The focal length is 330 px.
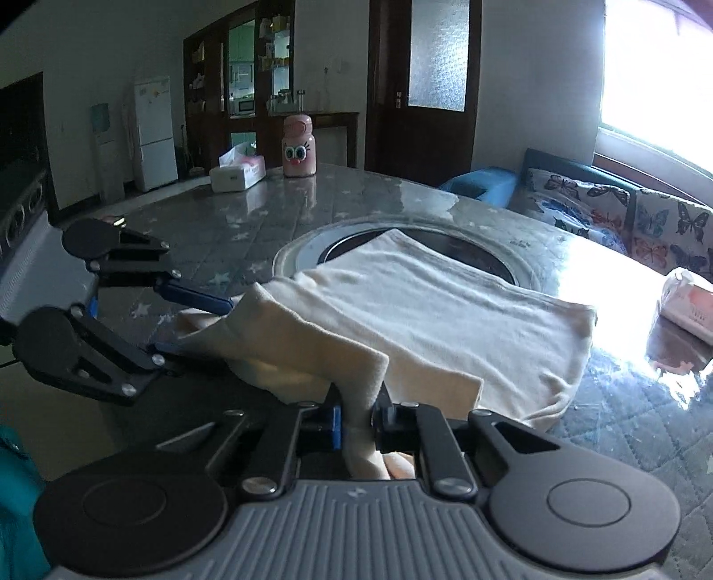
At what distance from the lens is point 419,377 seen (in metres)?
0.202

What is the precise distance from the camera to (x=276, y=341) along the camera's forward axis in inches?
6.36

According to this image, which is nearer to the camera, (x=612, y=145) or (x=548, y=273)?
(x=548, y=273)

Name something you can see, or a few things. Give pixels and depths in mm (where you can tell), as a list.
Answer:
- tissue pack (688, 301)
- cream garment (427, 312): 301 mm
- table (311, 209): 534 mm

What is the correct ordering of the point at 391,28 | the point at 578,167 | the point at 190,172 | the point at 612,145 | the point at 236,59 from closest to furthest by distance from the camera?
the point at 578,167 → the point at 612,145 → the point at 391,28 → the point at 236,59 → the point at 190,172

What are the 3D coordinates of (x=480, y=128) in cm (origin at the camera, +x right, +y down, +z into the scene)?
(77.9, -113.8, 176.2)

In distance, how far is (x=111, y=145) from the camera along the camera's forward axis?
2.868 metres

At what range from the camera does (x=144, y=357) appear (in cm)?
16.6

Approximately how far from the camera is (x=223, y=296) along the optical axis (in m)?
0.234

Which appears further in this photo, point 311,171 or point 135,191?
point 135,191

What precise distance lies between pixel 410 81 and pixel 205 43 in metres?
2.917

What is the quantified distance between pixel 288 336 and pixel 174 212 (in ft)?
1.792

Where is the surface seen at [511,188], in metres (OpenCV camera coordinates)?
(0.801, -0.623, 1.502)

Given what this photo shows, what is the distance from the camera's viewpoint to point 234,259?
0.383 meters

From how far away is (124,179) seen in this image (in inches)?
127.20

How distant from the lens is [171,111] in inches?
120.89

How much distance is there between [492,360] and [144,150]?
13.942 ft

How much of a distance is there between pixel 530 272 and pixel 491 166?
157.9 centimetres
